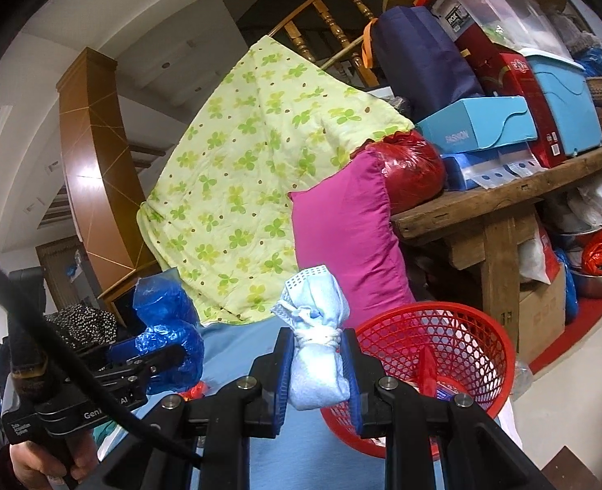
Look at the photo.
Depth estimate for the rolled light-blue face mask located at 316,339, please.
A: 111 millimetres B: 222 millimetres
A
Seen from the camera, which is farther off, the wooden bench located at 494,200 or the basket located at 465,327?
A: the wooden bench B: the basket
A
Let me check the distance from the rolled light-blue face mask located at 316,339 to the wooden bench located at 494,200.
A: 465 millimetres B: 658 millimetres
A
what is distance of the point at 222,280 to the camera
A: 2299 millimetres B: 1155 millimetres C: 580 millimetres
B
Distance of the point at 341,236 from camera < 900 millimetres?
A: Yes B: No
A
